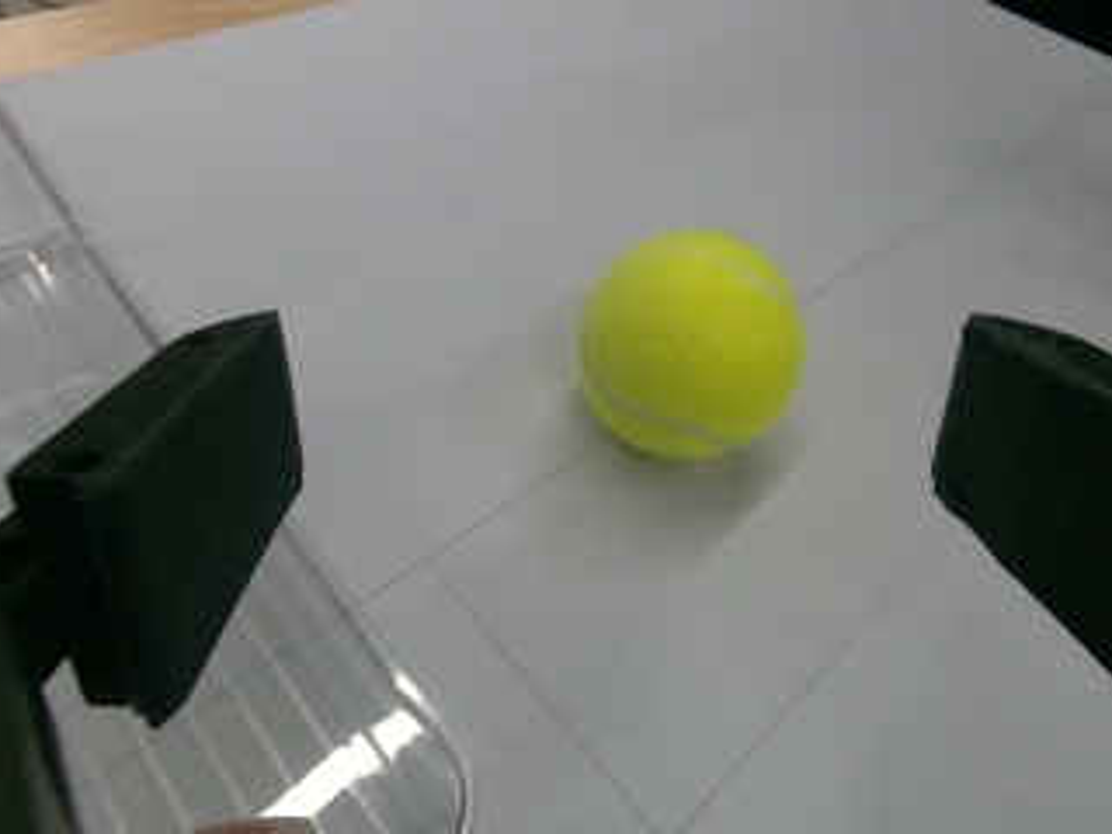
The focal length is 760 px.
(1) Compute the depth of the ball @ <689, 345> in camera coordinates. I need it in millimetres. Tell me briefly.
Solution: The camera is separated from the ball @ <689, 345> by 196 millimetres.
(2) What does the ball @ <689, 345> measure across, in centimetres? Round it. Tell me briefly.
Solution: The ball @ <689, 345> has a width of 6 centimetres.
